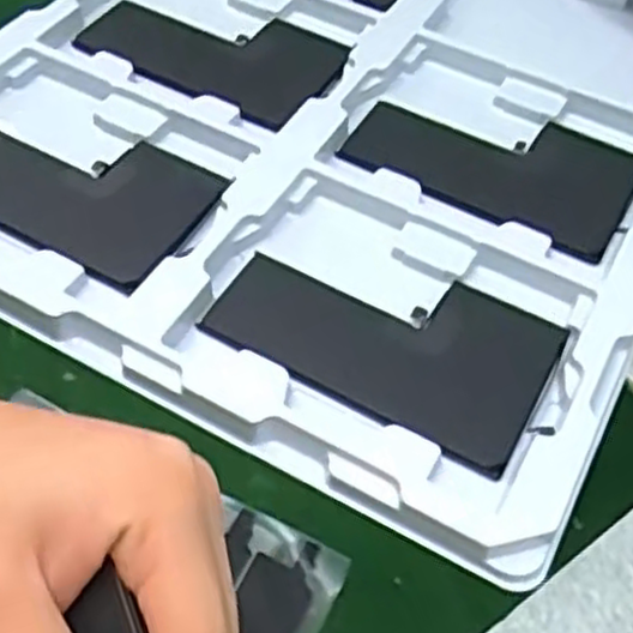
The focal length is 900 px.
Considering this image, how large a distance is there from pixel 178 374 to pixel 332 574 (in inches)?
2.98

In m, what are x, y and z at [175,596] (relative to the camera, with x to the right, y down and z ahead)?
(-0.026, 0.052, 0.168)

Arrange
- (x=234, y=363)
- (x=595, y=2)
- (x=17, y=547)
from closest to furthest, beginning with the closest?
(x=17, y=547)
(x=234, y=363)
(x=595, y=2)

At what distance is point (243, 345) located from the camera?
0.292 m

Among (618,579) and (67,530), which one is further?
(618,579)

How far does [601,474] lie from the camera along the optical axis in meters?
0.282

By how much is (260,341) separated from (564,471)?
0.103m

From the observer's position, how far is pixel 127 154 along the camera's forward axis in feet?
1.147

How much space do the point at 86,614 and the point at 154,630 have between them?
0.046ft

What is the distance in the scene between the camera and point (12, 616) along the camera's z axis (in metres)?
0.153

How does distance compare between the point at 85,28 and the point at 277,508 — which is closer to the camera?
the point at 277,508

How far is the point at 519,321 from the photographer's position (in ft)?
1.030

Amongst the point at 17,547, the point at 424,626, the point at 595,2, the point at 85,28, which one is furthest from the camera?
the point at 595,2

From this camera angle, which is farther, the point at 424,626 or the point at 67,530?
the point at 424,626

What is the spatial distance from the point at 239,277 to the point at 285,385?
0.050m

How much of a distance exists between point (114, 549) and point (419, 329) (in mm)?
160

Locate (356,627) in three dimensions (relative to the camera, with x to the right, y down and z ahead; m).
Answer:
(0.011, 0.085, 0.247)

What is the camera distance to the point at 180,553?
0.171m

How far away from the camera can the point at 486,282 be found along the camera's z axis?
0.321m

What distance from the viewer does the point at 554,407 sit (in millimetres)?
291

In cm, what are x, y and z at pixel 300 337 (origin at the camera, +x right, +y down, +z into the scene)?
(-0.5, 0.7, 29.8)

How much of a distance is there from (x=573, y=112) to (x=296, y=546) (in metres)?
0.224

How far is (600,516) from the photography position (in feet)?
0.901
